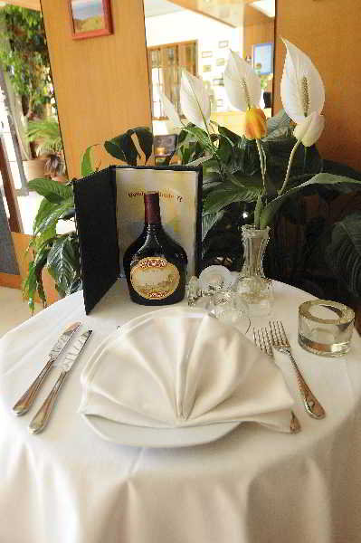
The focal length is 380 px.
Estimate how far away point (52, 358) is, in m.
0.601
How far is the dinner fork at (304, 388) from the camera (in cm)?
56.0
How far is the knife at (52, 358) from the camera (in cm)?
60.7
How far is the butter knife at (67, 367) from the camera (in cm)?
57.5
